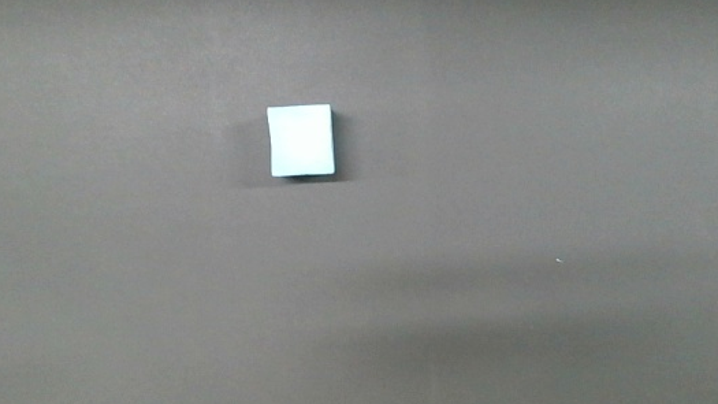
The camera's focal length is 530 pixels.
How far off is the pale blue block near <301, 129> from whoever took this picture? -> Looks like 482 millimeters.
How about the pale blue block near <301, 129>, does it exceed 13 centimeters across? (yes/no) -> no
